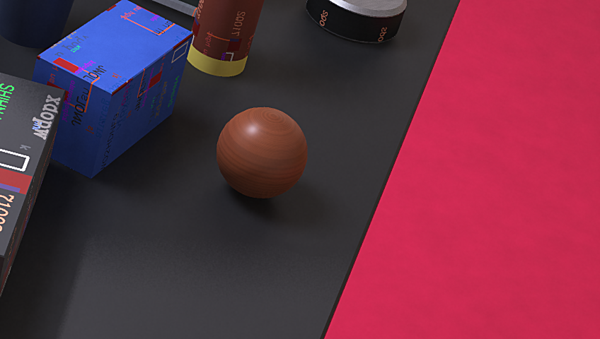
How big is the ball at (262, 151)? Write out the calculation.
True span ~ 6.5 cm
Edge pixels: (262, 107), (262, 198)
Apparent span = 198 - 107 = 91 px
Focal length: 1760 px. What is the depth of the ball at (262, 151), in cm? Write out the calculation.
Depth = focal length * true span / apparent span = 1760 * 6.5 / 91 = 125.7 cm
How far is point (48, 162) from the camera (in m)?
1.255
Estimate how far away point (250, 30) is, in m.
1.412
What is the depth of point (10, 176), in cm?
113.3
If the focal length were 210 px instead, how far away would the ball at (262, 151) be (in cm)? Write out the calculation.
Depth = focal length * true span / apparent span = 210 * 6.5 / 91 = 15.0 cm
